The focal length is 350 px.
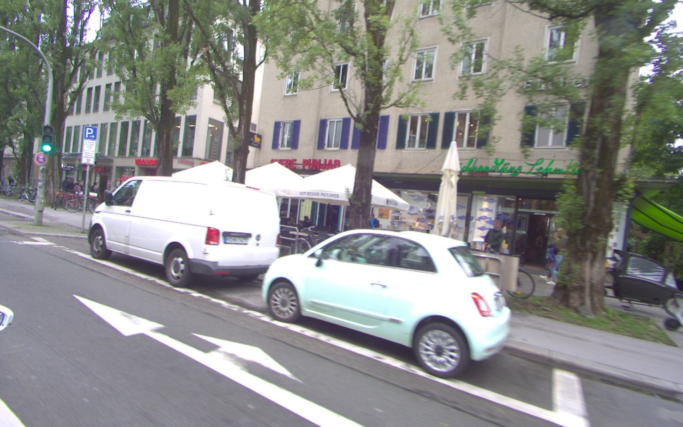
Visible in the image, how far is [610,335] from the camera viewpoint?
20.6 feet

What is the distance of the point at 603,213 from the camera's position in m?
7.35

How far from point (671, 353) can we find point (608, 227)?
2630mm

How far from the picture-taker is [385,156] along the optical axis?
17.6 metres

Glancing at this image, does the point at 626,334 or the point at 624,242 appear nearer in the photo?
the point at 626,334

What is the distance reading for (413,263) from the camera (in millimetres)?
4211

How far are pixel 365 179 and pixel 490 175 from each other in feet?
22.4

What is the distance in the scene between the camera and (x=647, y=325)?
7.22 m

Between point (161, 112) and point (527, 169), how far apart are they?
52.2ft

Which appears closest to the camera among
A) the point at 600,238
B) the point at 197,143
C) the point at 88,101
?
the point at 600,238

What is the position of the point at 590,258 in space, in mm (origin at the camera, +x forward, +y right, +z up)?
(7393, 5217, -710)

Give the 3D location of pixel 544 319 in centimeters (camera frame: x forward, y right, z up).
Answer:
(688, 394, -182)

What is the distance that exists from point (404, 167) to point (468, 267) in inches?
520

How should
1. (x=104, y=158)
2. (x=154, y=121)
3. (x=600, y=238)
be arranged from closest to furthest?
(x=600, y=238) → (x=154, y=121) → (x=104, y=158)

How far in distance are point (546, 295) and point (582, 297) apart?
1474 millimetres

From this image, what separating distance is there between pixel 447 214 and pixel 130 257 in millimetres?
8848

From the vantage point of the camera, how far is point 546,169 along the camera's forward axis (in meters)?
12.8

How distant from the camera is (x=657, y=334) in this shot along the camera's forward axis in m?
6.63

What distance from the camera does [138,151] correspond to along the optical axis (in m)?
29.7

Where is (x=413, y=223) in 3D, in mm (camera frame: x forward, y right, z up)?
(16893, 3368, -10)

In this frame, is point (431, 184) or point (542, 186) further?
point (431, 184)

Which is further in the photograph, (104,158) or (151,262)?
(104,158)

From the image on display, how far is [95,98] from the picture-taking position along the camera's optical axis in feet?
113
